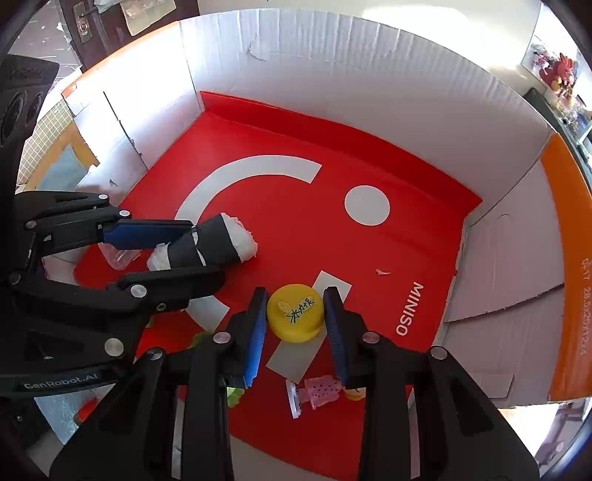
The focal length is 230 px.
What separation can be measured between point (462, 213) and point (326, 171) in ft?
0.42

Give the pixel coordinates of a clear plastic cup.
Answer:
(120, 257)

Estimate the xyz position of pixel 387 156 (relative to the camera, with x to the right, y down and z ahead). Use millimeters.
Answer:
(79, -67, 174)

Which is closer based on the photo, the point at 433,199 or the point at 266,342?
the point at 266,342

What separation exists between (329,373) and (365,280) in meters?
0.06

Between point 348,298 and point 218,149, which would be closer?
point 348,298

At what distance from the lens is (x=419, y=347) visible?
4.75 inches

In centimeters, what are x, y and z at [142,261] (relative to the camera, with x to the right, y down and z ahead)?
(-11.5, 1.9, 14.5)

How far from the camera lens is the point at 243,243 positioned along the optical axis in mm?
130

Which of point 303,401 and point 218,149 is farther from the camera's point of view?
point 218,149

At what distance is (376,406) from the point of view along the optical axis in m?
0.04

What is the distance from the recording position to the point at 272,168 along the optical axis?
0.596 feet

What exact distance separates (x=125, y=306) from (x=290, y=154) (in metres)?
0.17

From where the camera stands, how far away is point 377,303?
0.14 metres

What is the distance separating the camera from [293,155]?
7.36 inches

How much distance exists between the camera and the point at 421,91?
117 millimetres

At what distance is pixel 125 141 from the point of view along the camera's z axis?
152mm

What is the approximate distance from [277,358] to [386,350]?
0.08 meters
